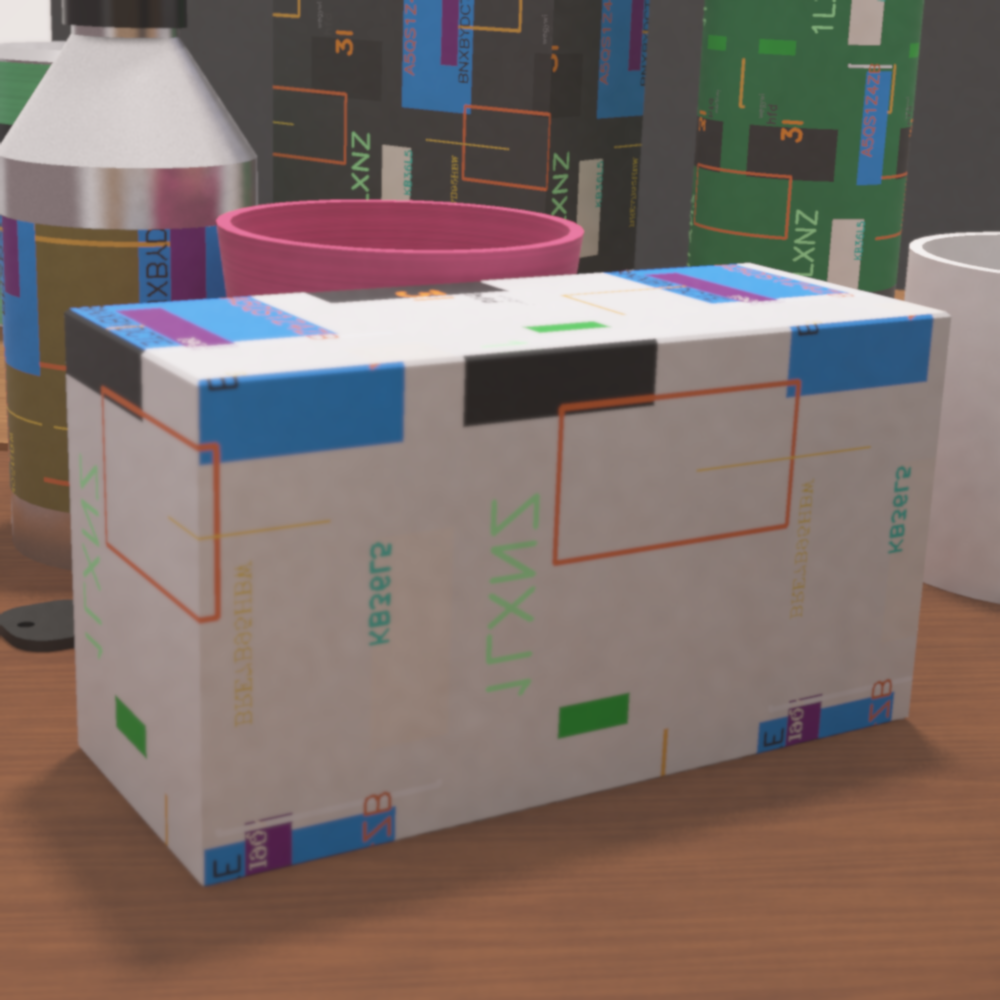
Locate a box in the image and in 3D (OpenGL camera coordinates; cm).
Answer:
(486, 544), at (-0.2, -0.8, -31.4)

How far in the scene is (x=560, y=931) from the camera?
11.56 inches

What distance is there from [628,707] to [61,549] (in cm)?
17.7

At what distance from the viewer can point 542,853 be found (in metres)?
0.32

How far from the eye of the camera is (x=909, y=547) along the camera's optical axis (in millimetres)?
368

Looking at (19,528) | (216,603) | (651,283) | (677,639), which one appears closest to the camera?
(216,603)

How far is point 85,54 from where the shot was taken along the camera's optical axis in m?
0.43

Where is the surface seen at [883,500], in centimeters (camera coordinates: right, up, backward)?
(7.6, 0.0, -36.1)

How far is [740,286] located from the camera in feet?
1.24

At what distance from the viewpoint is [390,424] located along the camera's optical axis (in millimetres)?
297

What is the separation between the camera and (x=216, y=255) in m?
0.44

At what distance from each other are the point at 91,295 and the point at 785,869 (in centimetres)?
21.9

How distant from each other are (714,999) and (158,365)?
13.2cm

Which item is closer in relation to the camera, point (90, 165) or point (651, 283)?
point (651, 283)

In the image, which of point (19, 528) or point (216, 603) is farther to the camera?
point (19, 528)

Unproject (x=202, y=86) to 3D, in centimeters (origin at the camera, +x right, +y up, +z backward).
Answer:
(-7.3, 10.1, -44.5)

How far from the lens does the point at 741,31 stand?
0.62 meters

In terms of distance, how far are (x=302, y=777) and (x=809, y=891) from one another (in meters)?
0.09
